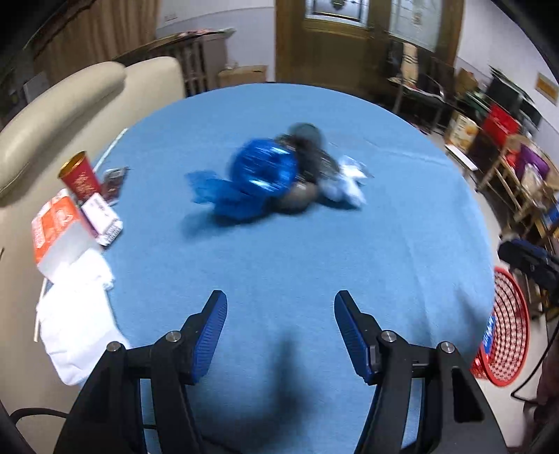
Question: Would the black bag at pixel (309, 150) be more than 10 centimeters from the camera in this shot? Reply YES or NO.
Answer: YES

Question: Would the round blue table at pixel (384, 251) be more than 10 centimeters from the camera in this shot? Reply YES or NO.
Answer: YES

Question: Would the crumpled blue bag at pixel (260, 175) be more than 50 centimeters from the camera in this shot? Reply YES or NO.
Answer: NO

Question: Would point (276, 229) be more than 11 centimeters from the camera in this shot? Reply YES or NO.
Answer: YES

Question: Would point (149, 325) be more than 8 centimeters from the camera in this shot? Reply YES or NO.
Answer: YES

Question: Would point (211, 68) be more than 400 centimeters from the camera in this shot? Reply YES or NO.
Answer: NO

